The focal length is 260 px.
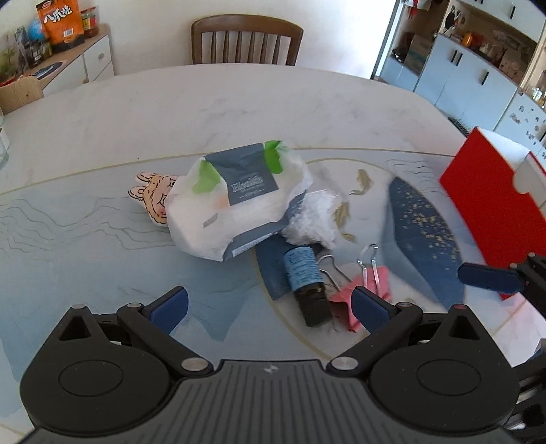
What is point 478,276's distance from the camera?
0.138m

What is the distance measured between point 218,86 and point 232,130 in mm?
139

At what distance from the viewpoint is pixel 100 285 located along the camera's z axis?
0.580 feet

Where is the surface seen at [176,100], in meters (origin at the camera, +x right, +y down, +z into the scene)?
(-0.146, -0.198, 0.346)

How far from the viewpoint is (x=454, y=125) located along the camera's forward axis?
1601mm

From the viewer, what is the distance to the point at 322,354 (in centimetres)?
17.3

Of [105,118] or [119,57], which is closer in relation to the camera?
[105,118]

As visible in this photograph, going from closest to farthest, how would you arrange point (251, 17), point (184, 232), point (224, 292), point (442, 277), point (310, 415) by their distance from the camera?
point (310, 415) < point (184, 232) < point (224, 292) < point (442, 277) < point (251, 17)

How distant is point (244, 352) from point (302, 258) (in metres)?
0.083

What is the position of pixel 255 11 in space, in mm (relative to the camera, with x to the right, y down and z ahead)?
(-61, -913, 792)

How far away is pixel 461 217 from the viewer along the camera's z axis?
28.8 cm

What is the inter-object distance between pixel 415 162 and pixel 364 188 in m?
0.137

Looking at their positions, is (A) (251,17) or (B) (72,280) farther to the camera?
(A) (251,17)

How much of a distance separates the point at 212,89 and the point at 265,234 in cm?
32.0

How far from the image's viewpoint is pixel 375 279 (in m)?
0.214

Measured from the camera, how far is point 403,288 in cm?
21.4

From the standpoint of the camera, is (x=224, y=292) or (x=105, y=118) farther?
(x=105, y=118)

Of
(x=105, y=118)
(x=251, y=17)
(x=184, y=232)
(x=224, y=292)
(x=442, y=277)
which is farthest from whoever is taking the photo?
(x=251, y=17)

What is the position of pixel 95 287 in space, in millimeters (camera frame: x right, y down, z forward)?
(-147, 50, 175)

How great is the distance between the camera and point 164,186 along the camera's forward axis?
20.9 centimetres

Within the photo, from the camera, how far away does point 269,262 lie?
0.213m

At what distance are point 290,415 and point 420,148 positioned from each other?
1.485 ft

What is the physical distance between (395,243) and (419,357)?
0.212 meters
